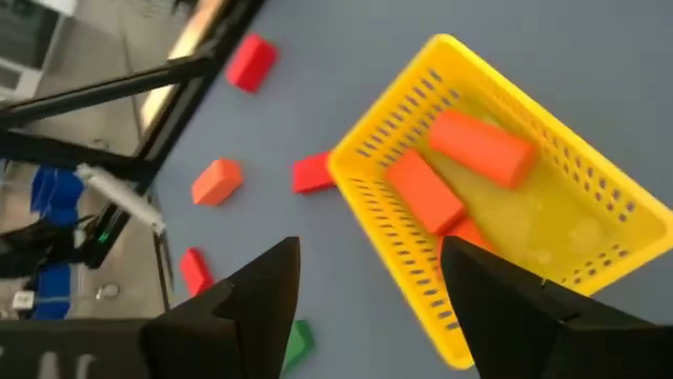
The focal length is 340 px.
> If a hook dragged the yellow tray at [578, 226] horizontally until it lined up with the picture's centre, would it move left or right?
Left.
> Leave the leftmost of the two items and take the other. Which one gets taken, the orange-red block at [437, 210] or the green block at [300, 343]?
The orange-red block.
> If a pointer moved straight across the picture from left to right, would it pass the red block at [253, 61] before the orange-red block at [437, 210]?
Yes.
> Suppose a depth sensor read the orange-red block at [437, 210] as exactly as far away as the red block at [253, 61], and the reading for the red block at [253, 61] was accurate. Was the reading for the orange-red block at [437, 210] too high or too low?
Too high.
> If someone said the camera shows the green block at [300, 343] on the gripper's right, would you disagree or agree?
Disagree.
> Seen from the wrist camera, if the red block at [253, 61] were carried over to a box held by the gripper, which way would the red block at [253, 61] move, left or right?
Right.
